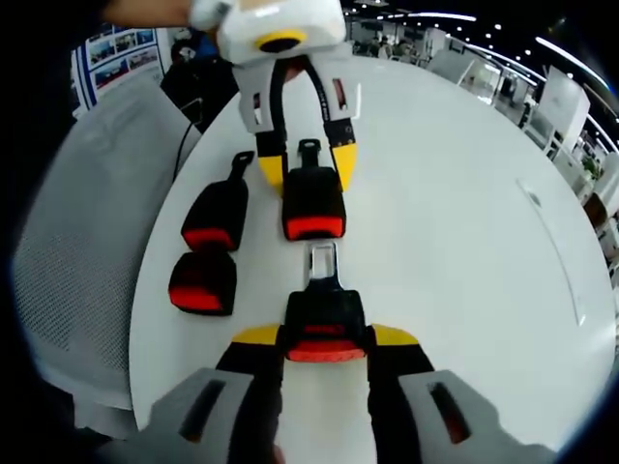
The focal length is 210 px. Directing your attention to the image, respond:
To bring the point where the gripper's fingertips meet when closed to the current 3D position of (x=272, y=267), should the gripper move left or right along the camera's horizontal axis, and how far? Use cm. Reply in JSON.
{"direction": "left", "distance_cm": 4.0}

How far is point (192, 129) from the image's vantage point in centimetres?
29.9

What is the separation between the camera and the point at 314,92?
41.1 cm

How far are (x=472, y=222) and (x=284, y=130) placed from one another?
0.719 ft

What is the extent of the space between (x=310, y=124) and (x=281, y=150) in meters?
0.180

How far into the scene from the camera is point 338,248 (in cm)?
17.0

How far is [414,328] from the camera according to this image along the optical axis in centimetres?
13.1

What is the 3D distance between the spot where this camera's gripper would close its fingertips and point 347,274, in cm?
5.0

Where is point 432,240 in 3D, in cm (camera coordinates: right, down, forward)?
(11.0, 0.3, 17.3)

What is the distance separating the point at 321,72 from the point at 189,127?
1.012 ft

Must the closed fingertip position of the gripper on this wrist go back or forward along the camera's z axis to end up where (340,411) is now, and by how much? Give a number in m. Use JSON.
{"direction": "back", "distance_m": 0.026}

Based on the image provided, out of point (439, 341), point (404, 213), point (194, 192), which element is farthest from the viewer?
point (194, 192)

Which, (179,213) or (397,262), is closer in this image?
(397,262)

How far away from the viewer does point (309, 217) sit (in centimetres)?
15.4

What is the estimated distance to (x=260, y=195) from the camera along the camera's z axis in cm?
20.7

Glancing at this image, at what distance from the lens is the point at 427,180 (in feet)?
0.723

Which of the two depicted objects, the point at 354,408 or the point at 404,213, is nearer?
the point at 354,408

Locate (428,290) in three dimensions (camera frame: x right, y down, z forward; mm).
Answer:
(92, 44, 146)

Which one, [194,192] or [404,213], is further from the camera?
[194,192]

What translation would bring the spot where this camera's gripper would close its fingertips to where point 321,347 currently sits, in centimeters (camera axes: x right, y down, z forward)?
(-0.1, 0.1, -2.1)

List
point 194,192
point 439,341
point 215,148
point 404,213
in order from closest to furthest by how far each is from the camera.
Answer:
point 439,341 → point 404,213 → point 194,192 → point 215,148

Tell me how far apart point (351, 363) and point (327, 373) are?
0.058 ft

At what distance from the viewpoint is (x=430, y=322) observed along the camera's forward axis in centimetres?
13.2

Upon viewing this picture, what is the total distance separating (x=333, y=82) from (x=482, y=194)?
9.43 inches

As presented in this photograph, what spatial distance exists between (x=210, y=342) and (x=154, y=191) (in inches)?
9.32

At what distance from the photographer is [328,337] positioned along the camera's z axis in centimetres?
10.7

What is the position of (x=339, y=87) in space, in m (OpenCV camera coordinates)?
(0.018, -0.117, 0.129)
